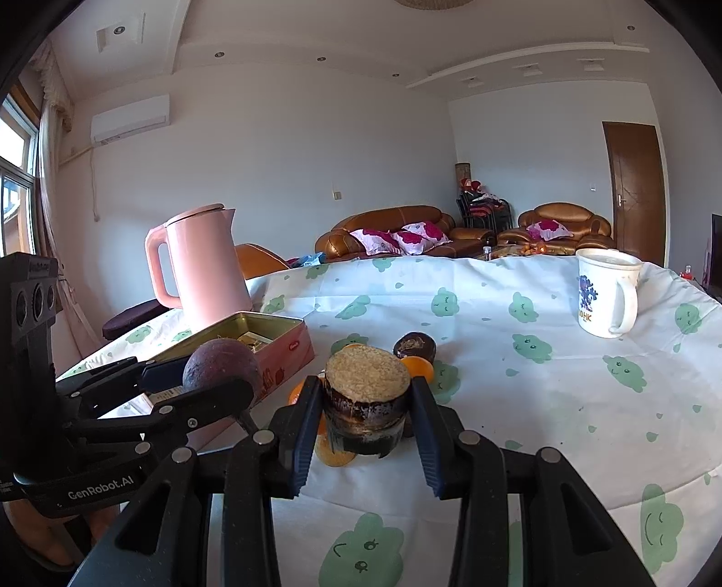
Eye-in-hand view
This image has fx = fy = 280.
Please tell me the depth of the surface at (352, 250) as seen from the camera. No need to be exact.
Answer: 267 centimeters
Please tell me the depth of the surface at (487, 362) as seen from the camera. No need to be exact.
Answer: 26 centimeters
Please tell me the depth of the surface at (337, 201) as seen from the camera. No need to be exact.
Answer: 305 centimeters
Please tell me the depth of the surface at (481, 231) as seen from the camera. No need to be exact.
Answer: 339 centimeters
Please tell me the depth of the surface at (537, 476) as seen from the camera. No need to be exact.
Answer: 5 centimeters
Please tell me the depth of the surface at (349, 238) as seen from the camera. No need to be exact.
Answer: 272 centimeters
